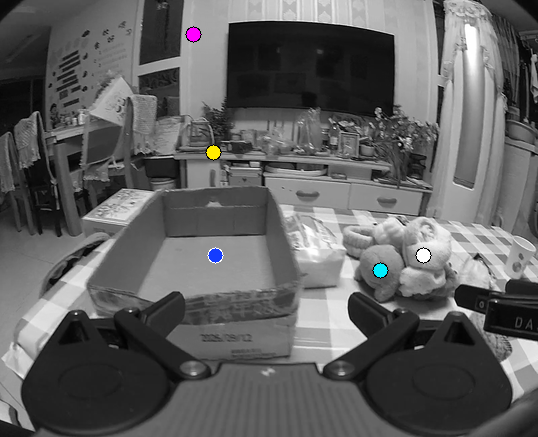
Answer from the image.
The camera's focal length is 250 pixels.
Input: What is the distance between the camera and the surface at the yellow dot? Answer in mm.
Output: 1524 mm.
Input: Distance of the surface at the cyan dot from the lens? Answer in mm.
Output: 329 mm.
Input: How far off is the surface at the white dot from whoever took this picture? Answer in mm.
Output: 290 mm.
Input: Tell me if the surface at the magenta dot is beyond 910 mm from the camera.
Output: Yes.
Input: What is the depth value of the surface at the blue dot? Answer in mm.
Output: 439 mm.
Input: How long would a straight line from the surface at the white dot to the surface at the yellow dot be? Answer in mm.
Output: 1463 mm.
